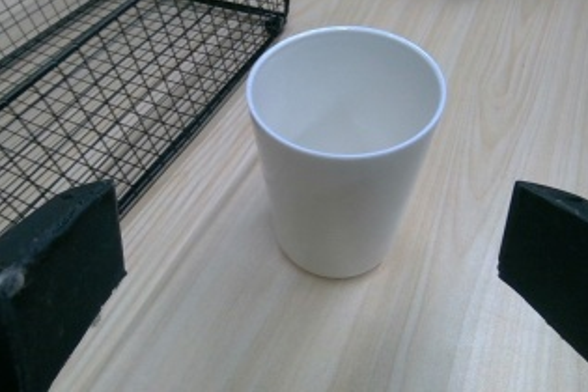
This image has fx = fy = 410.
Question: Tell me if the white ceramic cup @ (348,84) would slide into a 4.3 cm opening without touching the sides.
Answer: no

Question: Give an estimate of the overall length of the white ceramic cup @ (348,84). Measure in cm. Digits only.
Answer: 11.0

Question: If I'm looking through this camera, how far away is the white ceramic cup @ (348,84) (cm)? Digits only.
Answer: 18.8

